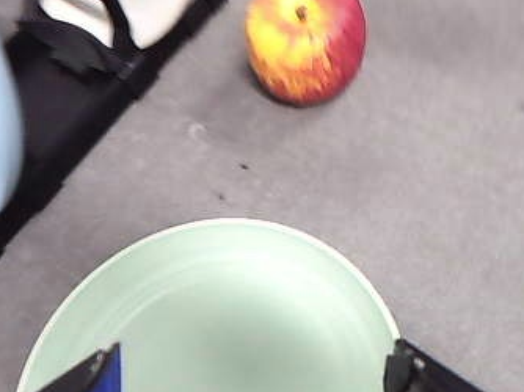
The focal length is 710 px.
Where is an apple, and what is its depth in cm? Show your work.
Position in the image: (305, 24)
Opposite edges: (247, 35), (364, 35)
Apparent size = 364 - 247 = 117 px
Physical size ≈ 6.7 cm
Distance from the camera = focal length × physical size / apparent size = 710 × 6.7 / 117 = 40.7 cm
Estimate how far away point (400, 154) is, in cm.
41.0
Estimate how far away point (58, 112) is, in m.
0.484
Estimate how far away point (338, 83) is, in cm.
41.6
